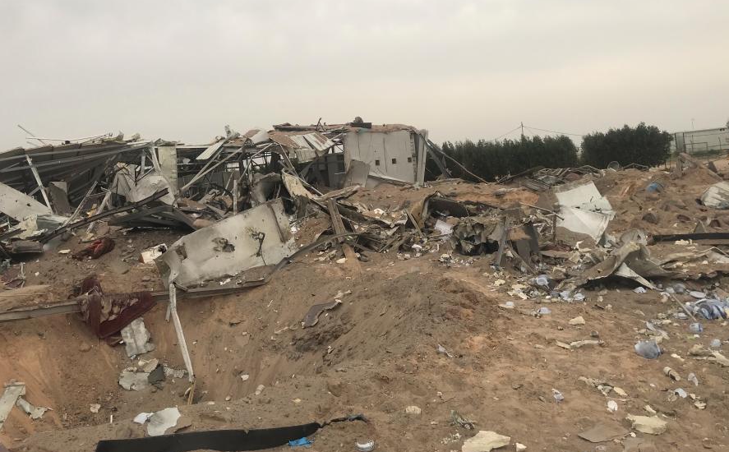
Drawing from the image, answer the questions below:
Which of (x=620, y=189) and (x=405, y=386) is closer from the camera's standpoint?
(x=405, y=386)

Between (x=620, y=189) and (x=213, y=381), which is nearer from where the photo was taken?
(x=213, y=381)

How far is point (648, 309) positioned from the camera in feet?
17.1

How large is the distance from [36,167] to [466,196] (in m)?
9.81

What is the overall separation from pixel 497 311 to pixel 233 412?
9.31 feet

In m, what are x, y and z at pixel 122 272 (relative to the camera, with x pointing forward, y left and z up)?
(8.33, 3.99, -0.77)

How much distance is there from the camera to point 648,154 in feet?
83.3

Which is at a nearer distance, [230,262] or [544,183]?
[230,262]

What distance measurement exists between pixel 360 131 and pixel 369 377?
14.3m

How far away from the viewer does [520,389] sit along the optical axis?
3.78 m

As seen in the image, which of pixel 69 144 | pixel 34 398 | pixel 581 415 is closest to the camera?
pixel 581 415

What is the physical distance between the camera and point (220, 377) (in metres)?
6.49

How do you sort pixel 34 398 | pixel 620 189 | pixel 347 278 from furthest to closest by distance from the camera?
1. pixel 620 189
2. pixel 347 278
3. pixel 34 398

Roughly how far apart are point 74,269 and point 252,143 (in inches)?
261

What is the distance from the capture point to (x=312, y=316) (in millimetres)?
6480

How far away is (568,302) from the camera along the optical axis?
5558 mm

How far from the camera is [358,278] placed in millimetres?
7320

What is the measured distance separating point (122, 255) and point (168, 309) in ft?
7.85

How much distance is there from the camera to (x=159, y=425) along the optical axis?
134 inches

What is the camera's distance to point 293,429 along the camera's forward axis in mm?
3222

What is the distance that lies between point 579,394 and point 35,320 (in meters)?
6.31

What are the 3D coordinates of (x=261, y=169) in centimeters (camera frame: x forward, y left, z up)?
(1371, 280, 154)

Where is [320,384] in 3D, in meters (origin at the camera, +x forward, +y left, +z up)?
(4.00, 0.35, -1.25)
